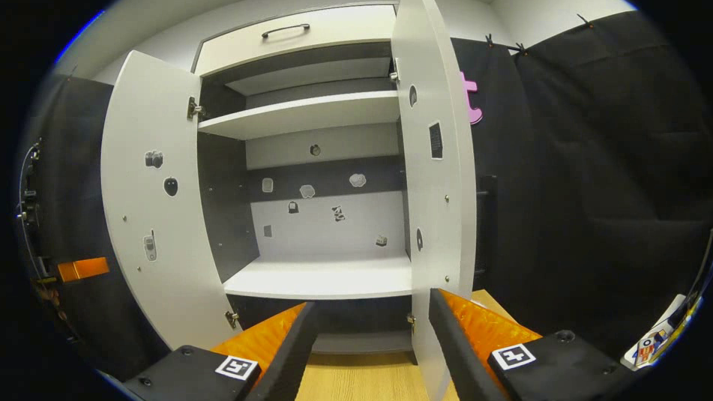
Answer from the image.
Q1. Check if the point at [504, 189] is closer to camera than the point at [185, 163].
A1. No.

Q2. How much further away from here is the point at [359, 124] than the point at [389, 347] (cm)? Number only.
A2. 20.7

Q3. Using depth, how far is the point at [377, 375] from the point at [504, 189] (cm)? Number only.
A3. 112.9

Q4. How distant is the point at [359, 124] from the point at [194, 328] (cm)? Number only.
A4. 93.0

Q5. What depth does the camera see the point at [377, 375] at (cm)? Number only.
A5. 59.1

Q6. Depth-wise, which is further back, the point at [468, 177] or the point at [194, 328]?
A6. point at [194, 328]

